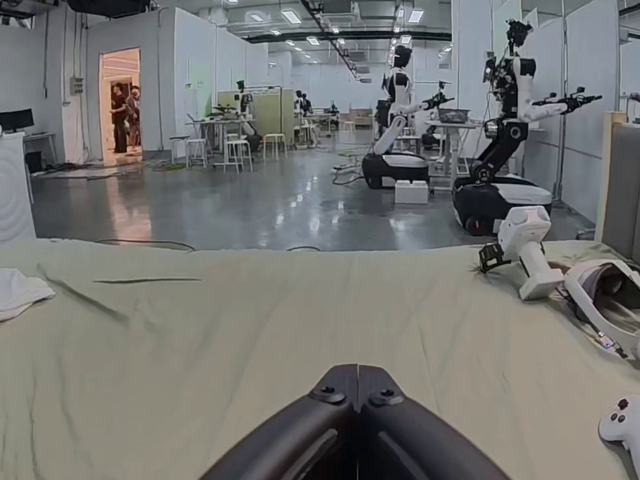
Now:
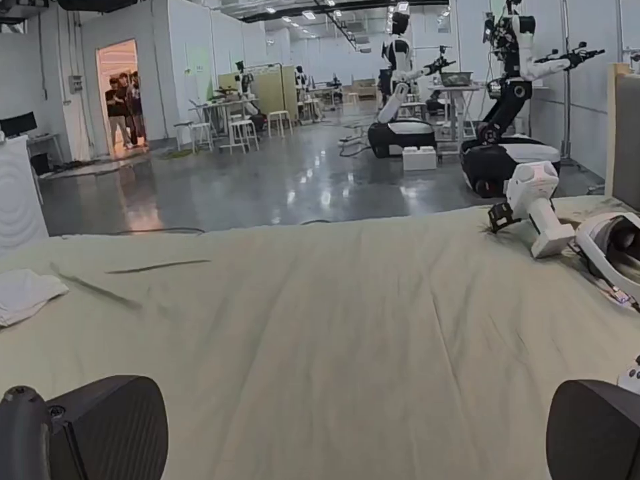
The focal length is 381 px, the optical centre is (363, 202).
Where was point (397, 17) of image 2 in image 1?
[399, 49]
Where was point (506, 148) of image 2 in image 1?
[498, 187]
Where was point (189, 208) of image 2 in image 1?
[177, 222]
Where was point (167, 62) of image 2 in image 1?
[169, 74]
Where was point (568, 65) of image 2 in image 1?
[565, 109]
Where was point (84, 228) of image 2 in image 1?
[73, 232]
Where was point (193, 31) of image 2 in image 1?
[197, 46]
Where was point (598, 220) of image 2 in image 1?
[587, 266]
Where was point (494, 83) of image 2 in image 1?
[490, 123]
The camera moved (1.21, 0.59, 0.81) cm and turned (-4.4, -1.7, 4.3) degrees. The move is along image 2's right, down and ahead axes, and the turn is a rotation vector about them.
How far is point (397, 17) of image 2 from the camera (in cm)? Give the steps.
Same point in image 1: (399, 49)
Lens distortion: too large to triangulate
Depth by eye ≈ 371.1 cm
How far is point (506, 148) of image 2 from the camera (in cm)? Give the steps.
Same point in image 1: (498, 187)
Lens distortion: too large to triangulate
Depth by eye ≈ 245.1 cm
